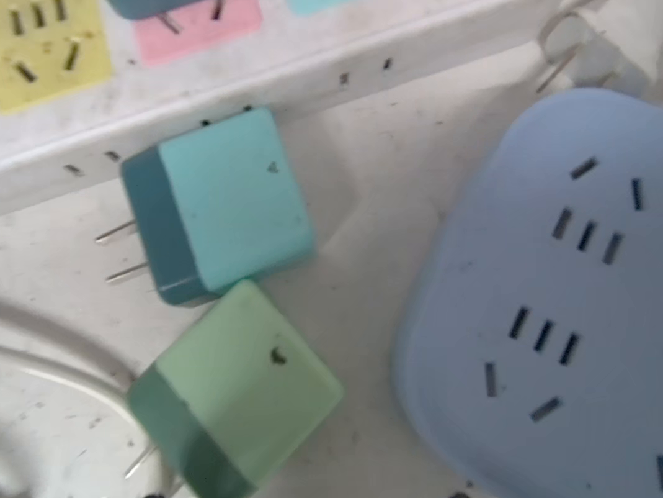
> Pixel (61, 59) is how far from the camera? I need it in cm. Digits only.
11.3
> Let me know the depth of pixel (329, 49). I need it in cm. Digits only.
11.3
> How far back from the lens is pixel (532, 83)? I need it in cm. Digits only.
14.2
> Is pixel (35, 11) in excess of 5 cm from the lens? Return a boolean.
True
